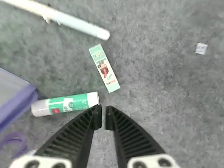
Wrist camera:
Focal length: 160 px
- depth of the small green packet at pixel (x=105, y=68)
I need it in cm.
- around 19.7 centimeters
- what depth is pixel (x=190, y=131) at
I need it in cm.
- around 22.8 centimeters
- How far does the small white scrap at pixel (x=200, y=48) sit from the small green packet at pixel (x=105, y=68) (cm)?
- around 13.3 centimeters
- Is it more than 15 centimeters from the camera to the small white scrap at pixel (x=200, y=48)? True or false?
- true
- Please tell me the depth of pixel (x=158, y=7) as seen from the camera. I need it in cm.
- around 20.5 centimeters
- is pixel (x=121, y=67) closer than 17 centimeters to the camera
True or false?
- false
